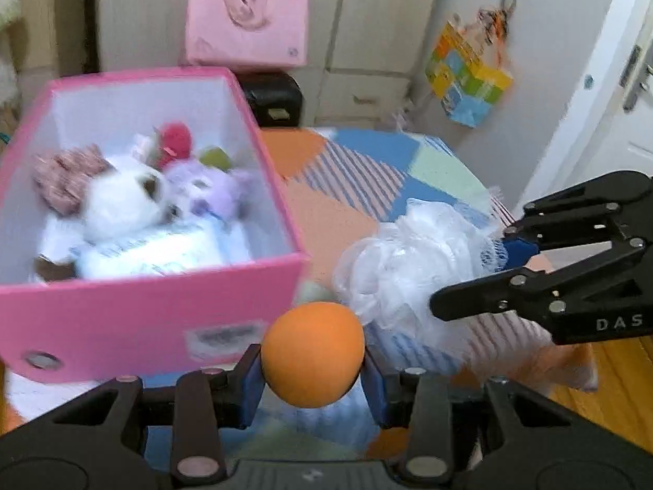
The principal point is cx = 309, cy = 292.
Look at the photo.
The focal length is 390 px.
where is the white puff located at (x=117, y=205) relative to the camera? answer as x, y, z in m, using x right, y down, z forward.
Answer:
-0.149, -0.044, 0.277
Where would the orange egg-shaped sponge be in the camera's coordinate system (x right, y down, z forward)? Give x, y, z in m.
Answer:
0.001, 0.030, 0.134
